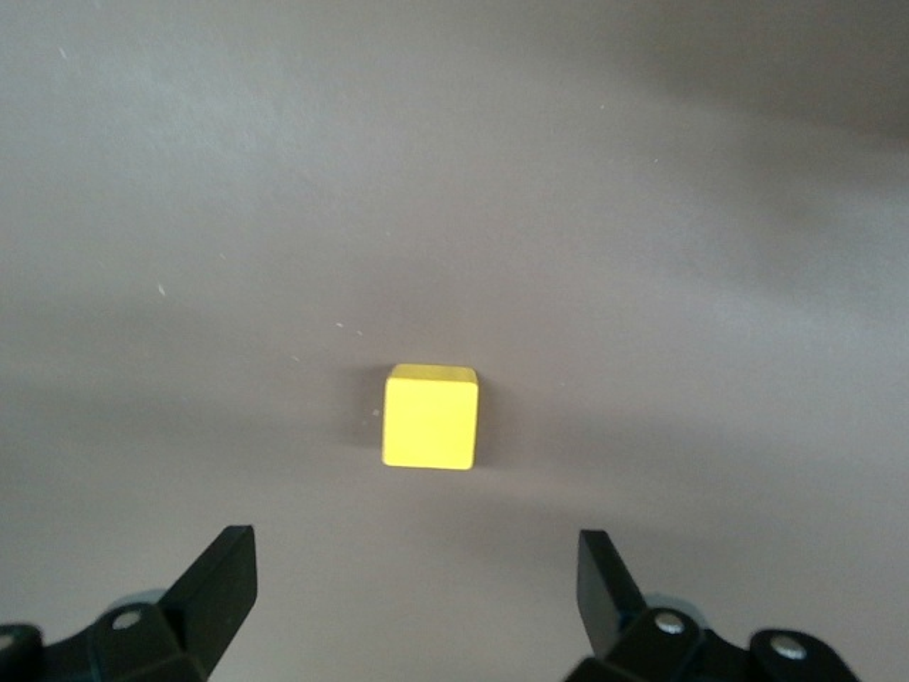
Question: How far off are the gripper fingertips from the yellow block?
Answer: 13.6 cm.

